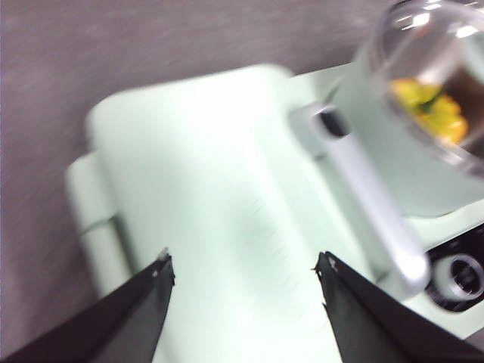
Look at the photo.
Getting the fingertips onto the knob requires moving 157 mm to the right, 87 mm down and 112 mm forward.
